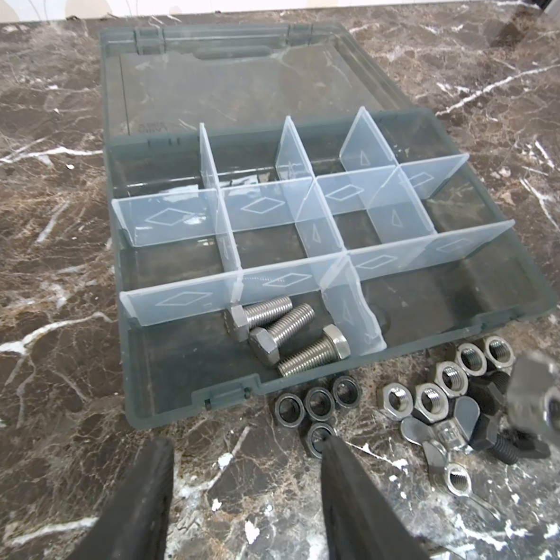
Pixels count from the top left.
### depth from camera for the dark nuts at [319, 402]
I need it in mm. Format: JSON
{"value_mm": 226}

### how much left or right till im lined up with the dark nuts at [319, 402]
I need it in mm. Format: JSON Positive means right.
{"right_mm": 53}

